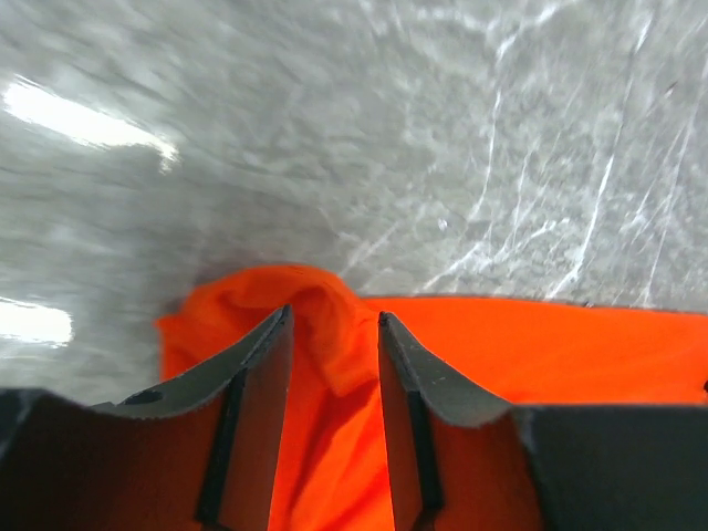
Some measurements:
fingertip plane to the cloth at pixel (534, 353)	8.2 cm
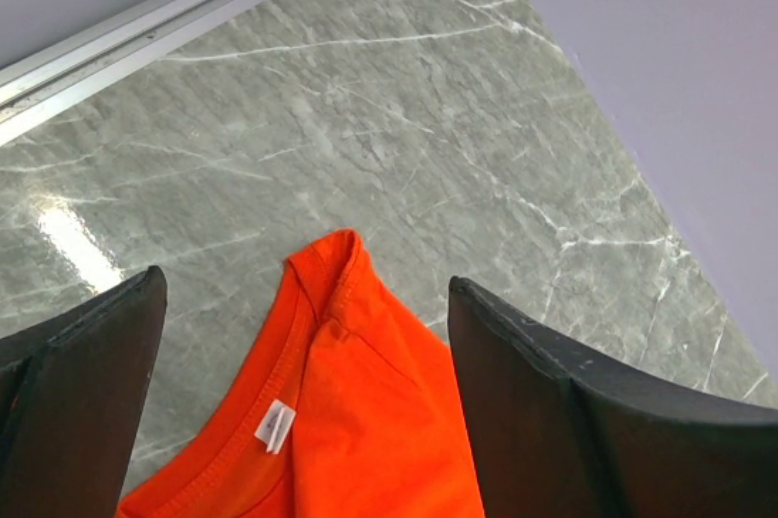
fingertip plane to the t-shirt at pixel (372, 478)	2.0 cm
